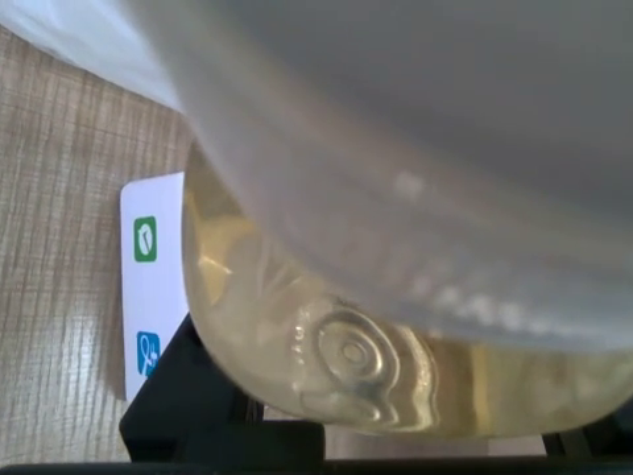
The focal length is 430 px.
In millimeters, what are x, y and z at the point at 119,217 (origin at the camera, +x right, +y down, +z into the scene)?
(-85, -9, 193)

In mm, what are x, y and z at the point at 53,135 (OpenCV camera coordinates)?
(-104, -41, 178)

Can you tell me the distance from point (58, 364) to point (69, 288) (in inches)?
1.18

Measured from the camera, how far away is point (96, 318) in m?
0.186

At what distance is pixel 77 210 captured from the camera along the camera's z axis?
183 mm

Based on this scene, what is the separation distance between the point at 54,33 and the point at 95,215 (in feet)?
0.228

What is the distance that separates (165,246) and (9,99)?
79mm

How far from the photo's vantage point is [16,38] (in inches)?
6.73

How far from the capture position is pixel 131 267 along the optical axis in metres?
0.182

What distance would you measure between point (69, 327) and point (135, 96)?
0.103 m

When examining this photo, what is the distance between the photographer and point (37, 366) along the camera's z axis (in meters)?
0.171

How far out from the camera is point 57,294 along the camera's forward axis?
17.7 centimetres

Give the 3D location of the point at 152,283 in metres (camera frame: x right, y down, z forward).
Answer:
(-0.063, 0.018, 0.172)

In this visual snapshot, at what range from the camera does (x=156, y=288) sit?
170 millimetres

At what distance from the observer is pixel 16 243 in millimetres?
168

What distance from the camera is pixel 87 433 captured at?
181mm

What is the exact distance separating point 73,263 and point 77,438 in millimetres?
70

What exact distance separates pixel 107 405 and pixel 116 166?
0.102 meters
